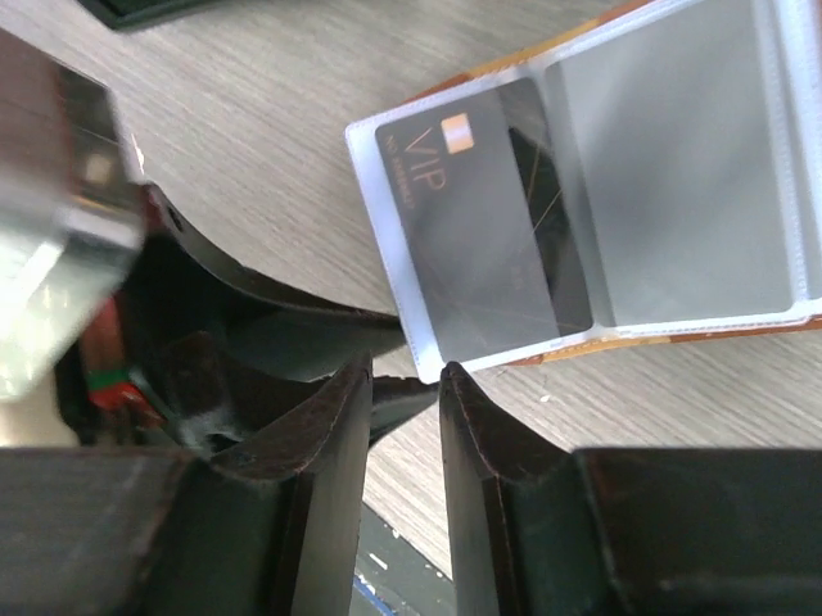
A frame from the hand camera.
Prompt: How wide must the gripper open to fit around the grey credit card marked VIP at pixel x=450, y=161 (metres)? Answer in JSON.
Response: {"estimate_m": 0.042}

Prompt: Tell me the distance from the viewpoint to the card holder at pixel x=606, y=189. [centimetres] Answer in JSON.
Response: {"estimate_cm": 16.3}

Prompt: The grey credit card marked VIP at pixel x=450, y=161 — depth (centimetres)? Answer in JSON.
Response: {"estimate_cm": 17.0}

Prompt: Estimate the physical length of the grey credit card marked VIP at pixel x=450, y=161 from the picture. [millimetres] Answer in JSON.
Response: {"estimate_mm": 85}

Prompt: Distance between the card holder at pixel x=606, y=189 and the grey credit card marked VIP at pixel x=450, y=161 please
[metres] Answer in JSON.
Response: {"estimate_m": 0.052}

